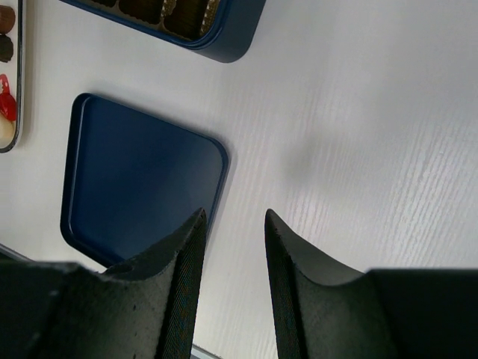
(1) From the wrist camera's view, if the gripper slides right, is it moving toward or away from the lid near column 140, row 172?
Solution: away from
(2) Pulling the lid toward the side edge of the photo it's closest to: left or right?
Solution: left
